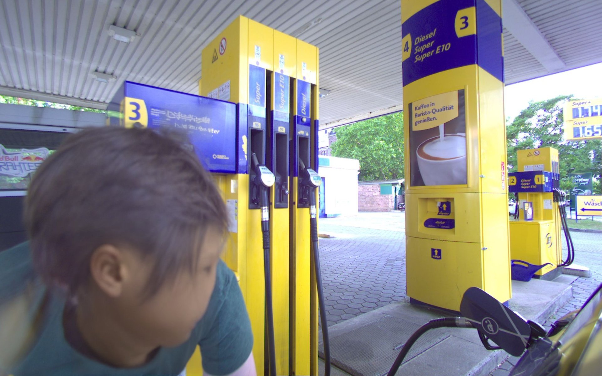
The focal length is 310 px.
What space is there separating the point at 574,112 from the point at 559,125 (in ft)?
35.6

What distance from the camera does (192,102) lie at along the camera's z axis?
131 centimetres

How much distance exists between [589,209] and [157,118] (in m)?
24.8

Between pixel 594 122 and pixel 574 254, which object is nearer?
pixel 574 254

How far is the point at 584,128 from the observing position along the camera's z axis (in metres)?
16.3

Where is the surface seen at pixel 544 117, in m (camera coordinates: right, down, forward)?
(19.38, -5.07, 24.39)

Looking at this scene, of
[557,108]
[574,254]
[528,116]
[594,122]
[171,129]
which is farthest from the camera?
[528,116]

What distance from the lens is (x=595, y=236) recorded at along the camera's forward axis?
1341cm

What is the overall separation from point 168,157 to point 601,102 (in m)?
22.3

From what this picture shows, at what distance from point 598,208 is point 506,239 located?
18.9m

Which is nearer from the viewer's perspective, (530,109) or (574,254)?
(574,254)

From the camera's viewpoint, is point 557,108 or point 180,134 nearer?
point 180,134

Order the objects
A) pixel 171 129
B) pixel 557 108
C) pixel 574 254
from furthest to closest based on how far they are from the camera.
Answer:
pixel 557 108
pixel 574 254
pixel 171 129

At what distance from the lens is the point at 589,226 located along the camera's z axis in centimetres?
1576

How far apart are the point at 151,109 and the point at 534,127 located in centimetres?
3218

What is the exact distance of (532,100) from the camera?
23229mm

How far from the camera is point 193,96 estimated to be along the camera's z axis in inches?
50.8

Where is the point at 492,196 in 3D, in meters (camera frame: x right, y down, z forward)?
(2.15, 0.13, 3.41)

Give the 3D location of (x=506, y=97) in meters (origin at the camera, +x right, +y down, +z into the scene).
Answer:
(2.53, -1.01, 3.76)

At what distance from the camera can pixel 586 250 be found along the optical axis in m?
9.26

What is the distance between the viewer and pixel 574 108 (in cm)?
1654

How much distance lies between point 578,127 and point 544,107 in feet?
23.5

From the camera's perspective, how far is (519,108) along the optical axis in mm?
23393
